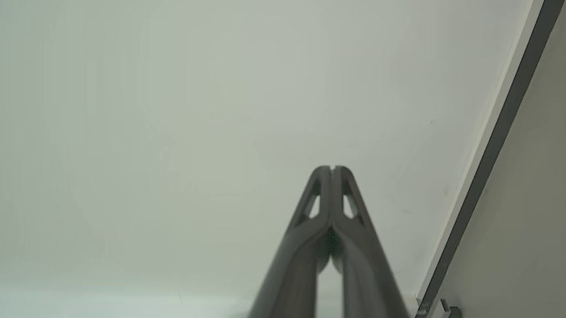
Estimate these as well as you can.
Nearer to camera: the point at x=2, y=220, or the point at x=31, y=140? Answer: point at x=31, y=140
Can you tell how far the point at x=228, y=253 is from the camera? [centimeters] Round it. Just the number. Answer: 99
For this image, is the camera closer to the point at x=161, y=2 or not, when compared with the point at x=463, y=254? (Y/N) Answer: Y
